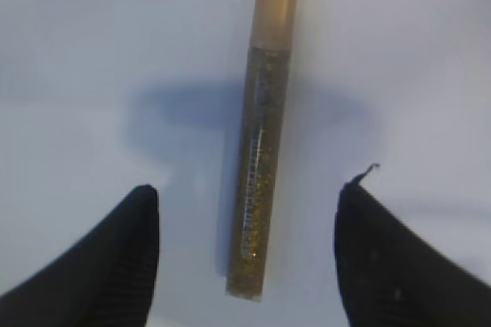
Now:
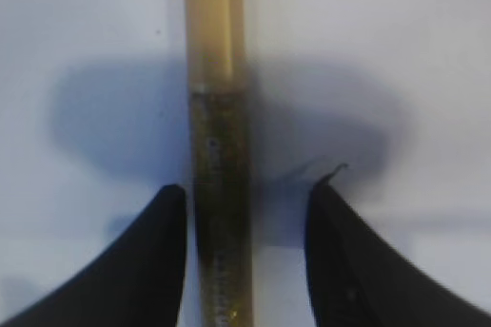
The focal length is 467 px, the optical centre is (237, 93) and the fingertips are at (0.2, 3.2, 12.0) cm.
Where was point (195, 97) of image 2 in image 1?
[254, 50]
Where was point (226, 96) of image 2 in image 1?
[276, 52]
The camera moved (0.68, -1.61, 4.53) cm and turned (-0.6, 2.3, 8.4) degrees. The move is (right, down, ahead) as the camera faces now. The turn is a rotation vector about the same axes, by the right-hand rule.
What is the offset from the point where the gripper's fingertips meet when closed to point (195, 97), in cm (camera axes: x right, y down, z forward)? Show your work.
Match in image 1: (254, 50)
Lens distortion: small
Corrected for the turn = (254, 50) rotated by (0.6, -2.3, -8.4) degrees = (228, 44)
Parallax in y = 44 - 97 = -53 px
Pixels from centre = 44 - 93 = -49 px
Depth = (focal length * move down - pixels from centre * move ahead) / parallax = (467 * (-1.61) - (-49) * 4.53) / (-53) = (-751.87 - (-221.97)) / (-53) = -529.9 / (-53) = 10.0 cm
Right of the camera = (x - centre x) * depth / focal length = (195 - 237) * 10.0 / 467 = -0.9 cm
Down from the camera = (y - centre y) * depth / focal length = (97 - 93) * 10.0 / 467 = 0.1 cm
Offset = (right, down, depth) - fingertips = (-0.9, 0.1, 10.0) - (0.2, 3.2, 12.0) = (-1.1, -3.1, -2.0) cm
Between the fingers? no
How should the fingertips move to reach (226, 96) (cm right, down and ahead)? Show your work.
Match in image 1: (276, 52)
Lens distortion: small
Corrected for the turn = (276, 52) rotated by (0.6, -2.3, -8.4) degrees = (251, 43)
Parallax in y = 43 - 96 = -53 px
Pixels from centre = 43 - 93 = -50 px
Depth = (focal length * move down - pixels from centre * move ahead) / parallax = (467 * (-1.61) - (-50) * 4.53) / (-53) = (-751.87 - (-226.5)) / (-53) = -525.37 / (-53) = 9.9 cm
Right of the camera = (x - centre x) * depth / focal length = (226 - 237) * 9.9 / 467 = -0.2 cm
Down from the camera = (y - centre y) * depth / focal length = (96 - 93) * 9.9 / 467 = 0.1 cm
Offset = (right, down, depth) - fingertips = (-0.2, 0.1, 9.9) - (0.2, 3.2, 12.0) = (-0.4, -3.1, -2.1) cm
Between the fingers? no
